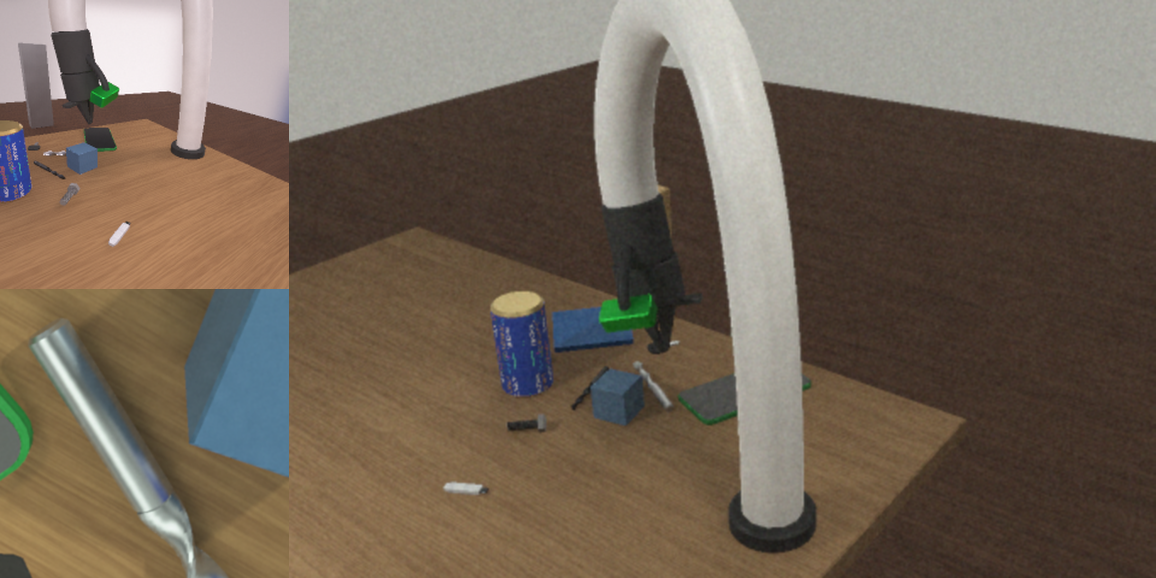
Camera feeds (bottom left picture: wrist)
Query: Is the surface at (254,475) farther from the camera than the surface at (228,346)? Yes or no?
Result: yes
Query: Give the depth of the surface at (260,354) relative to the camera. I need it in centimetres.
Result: The distance from the camera to the surface at (260,354) is 10.3 cm.
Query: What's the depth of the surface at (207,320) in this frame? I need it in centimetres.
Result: The distance from the camera to the surface at (207,320) comes out to 13.9 cm.
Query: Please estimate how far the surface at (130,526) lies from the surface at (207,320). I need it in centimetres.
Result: The straight-line distance between the surface at (130,526) and the surface at (207,320) is 6.5 cm.
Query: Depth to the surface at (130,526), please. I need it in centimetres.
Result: The camera is separated from the surface at (130,526) by 17.3 cm.
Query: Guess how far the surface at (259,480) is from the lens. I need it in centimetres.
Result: Relative to the camera, the surface at (259,480) sits at a depth of 16.4 cm.
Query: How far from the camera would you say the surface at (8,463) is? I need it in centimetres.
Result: Judging by eye, the surface at (8,463) is 15.7 cm from the camera.
